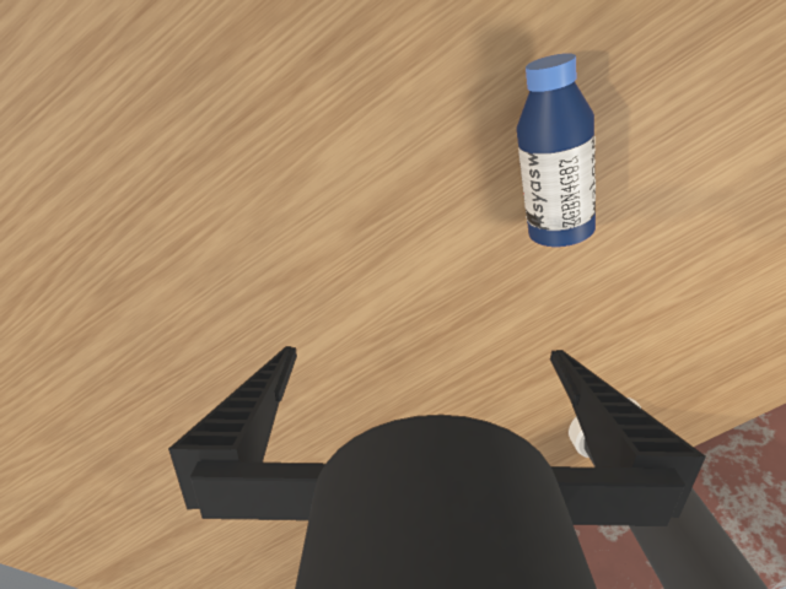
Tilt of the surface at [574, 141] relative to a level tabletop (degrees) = 4 degrees
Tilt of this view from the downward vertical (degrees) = 35 degrees
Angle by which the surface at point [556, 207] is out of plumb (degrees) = 62 degrees
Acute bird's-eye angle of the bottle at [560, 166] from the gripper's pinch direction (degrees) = 74 degrees
